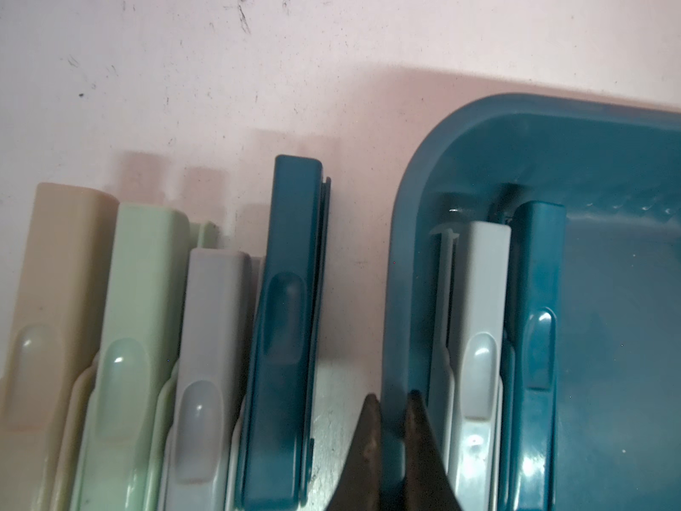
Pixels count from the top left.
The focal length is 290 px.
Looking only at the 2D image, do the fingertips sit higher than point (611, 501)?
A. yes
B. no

A

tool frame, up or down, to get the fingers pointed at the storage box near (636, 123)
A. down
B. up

B

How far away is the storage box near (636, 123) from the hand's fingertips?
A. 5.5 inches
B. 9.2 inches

A

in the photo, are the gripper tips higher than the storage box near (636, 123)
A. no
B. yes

A

